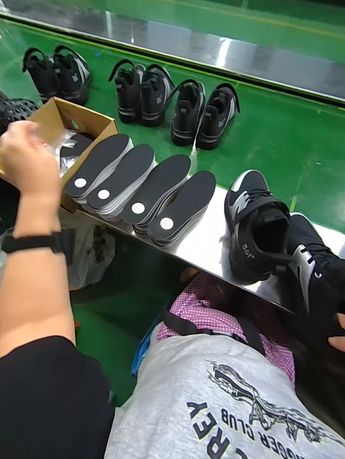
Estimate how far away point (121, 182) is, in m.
0.370
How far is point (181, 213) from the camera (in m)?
0.350
